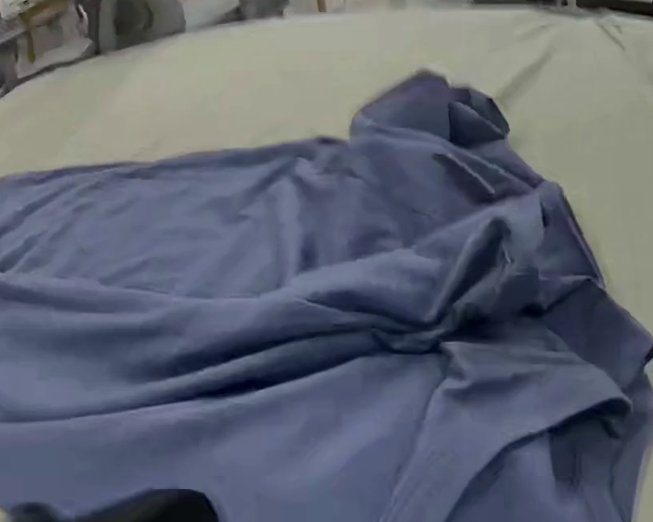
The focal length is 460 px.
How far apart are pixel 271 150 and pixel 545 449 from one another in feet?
1.010

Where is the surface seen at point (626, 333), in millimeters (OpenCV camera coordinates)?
(124, 31, 161)

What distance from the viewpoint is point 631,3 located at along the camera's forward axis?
5.964ft

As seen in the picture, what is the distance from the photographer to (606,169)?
279mm

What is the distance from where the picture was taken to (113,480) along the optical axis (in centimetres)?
17.9

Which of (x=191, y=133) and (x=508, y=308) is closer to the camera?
(x=508, y=308)

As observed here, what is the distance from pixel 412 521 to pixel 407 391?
54 millimetres

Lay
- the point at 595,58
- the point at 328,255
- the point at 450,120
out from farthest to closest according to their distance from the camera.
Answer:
the point at 595,58
the point at 450,120
the point at 328,255

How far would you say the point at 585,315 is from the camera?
176 mm

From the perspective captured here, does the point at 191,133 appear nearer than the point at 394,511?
No

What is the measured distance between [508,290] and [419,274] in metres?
0.039

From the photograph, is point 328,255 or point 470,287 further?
point 328,255

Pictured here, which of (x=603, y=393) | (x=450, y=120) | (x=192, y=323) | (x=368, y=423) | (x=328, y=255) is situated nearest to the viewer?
(x=603, y=393)

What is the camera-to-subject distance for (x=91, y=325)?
0.244 m

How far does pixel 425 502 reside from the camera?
138 mm

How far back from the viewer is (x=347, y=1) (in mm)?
3538

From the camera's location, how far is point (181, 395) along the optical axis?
0.204m

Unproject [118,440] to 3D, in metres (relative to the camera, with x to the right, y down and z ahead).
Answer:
(-0.098, 0.076, 0.189)

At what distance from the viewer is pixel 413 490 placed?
0.144m

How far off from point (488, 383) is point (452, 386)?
0.014 m

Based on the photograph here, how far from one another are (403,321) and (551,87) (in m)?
0.352

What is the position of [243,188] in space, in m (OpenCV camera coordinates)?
(-0.062, -0.052, 0.336)

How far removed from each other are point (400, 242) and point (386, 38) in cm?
50.5
